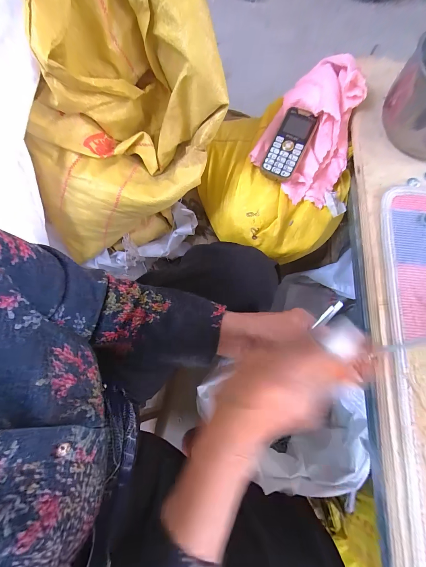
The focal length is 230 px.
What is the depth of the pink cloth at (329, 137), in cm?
41.0
